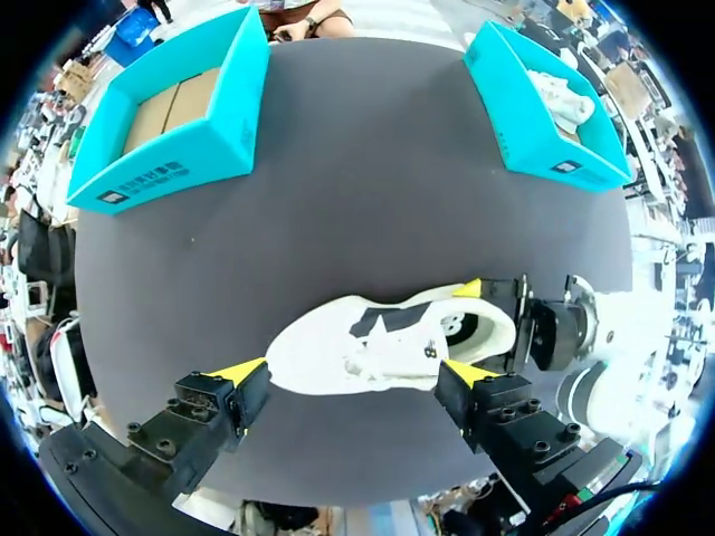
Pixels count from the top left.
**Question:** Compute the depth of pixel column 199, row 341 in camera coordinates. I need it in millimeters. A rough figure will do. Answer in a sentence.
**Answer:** The z-distance from the camera to pixel column 199, row 341 is 296 mm.

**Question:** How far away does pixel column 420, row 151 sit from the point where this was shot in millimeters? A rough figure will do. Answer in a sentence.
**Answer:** Along the camera's viewing axis, pixel column 420, row 151 is 310 mm out.

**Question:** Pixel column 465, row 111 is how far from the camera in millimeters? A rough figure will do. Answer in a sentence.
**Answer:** The distance between the lens and pixel column 465, row 111 is 314 mm.

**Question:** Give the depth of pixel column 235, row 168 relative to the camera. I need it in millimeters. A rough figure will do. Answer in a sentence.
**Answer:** Measured from the camera, pixel column 235, row 168 is 270 mm away.

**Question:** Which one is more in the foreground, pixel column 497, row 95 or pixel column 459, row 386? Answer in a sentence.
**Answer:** Depth-wise, of pixel column 497, row 95 and pixel column 459, row 386, the nearer is pixel column 459, row 386.

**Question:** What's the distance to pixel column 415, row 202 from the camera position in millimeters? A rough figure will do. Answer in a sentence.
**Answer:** As far as I can tell, pixel column 415, row 202 is 311 mm from the camera.

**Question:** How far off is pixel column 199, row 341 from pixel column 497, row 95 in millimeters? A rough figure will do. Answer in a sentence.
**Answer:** Pixel column 497, row 95 and pixel column 199, row 341 are 643 mm apart.

